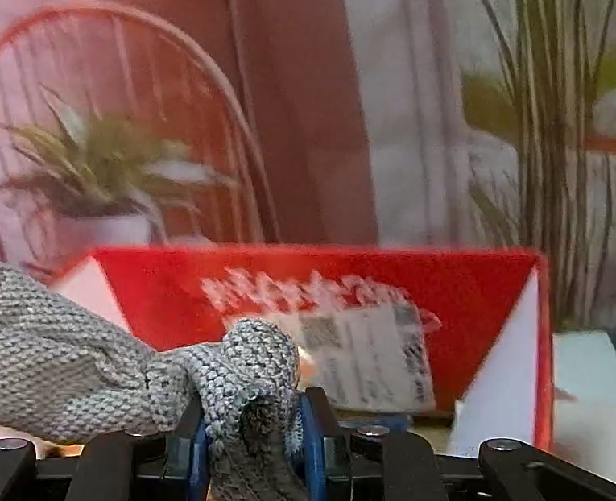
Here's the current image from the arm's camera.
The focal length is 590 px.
What depth would a depth sensor at the camera report for the spot at pixel (328, 447)?
[a] 0.9 inches
[b] 3.9 inches
[c] 1.9 inches
[d] 0.4 inches
=> b
What depth would a depth sensor at the camera report for the spot at pixel (557, 173)?
[a] 39.8 inches
[b] 20.6 inches
[c] 148.9 inches
[d] 77.0 inches
=> b
What depth would a depth sensor at the camera report for the spot at pixel (74, 93)?
[a] 24.8 inches
[b] 51.4 inches
=> a
What depth would a depth sensor at the camera report for the spot at pixel (436, 128)?
[a] 21.5 inches
[b] 14.9 inches
=> a
